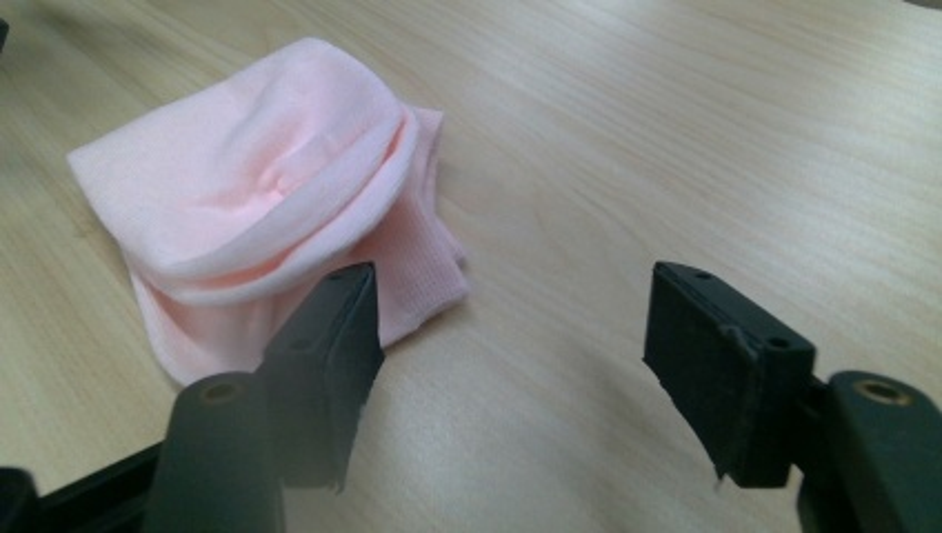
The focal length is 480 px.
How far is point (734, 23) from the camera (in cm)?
22.2
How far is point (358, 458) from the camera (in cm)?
10.5
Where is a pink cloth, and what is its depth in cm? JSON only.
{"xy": [261, 187], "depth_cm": 12.6}
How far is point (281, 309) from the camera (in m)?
0.099
